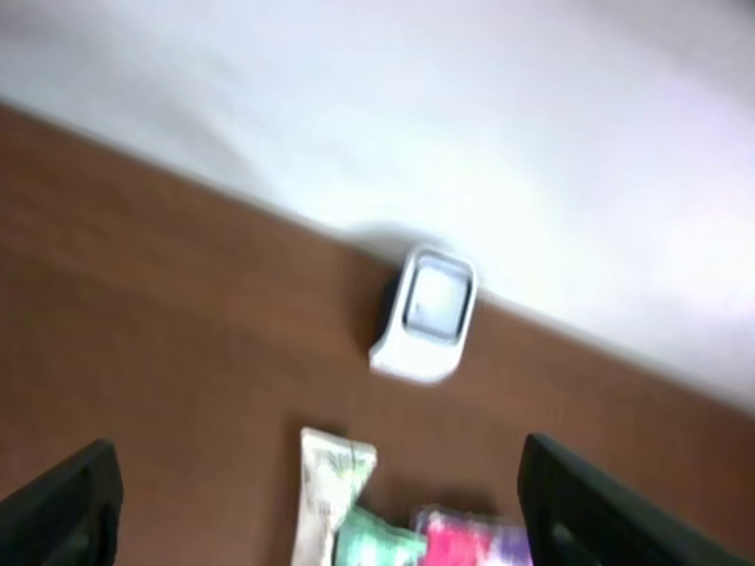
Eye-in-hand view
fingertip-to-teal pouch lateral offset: 4.5 centimeters to the right
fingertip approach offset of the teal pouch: 24.6 centimeters
